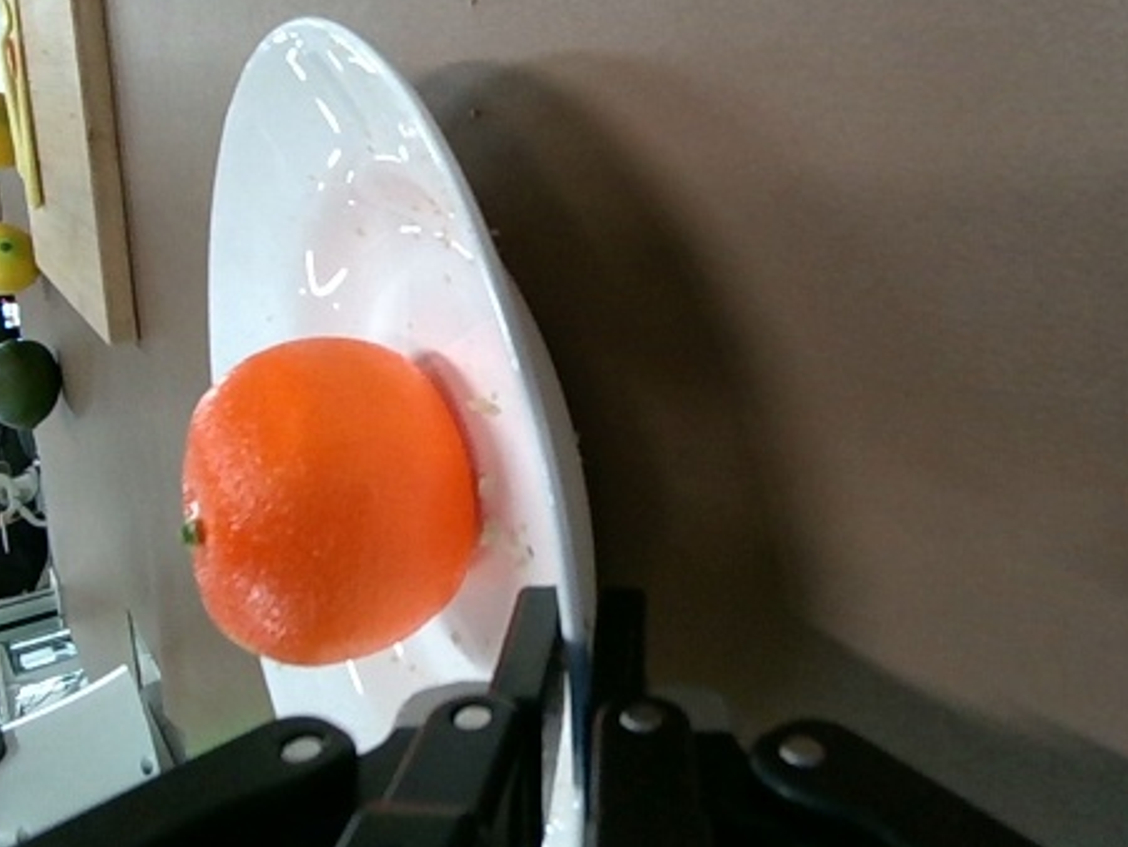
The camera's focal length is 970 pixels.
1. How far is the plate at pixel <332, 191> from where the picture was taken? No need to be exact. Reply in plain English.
The plate at pixel <332, 191> appears at a camera distance of 23 cm.
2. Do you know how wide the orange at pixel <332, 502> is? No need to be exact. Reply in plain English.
For the orange at pixel <332, 502>, the width is 6 cm.
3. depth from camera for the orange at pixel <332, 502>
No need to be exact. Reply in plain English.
In this image, the depth of the orange at pixel <332, 502> is roughly 19 cm.
